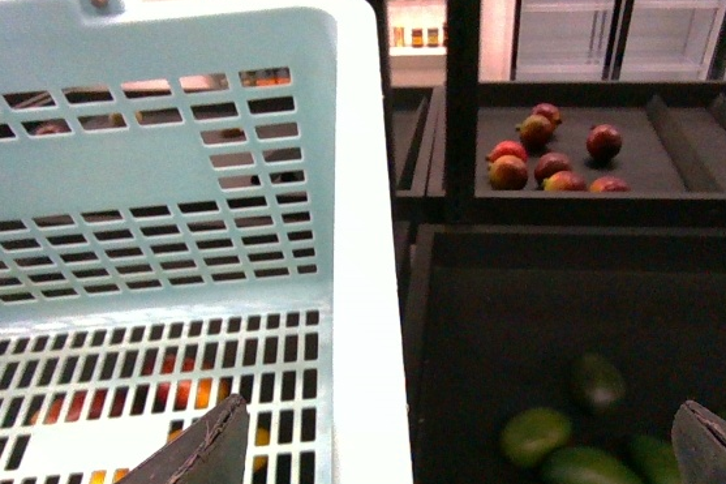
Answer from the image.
**Say whether the basket near 198,255 is left of the gripper.
[A] No [B] Yes**
B

**How far must you still advance to be level with the basket near 198,255?
[A] 1.7 inches [B] 2.9 inches [C] 8.9 inches [D] 5.1 inches**
C

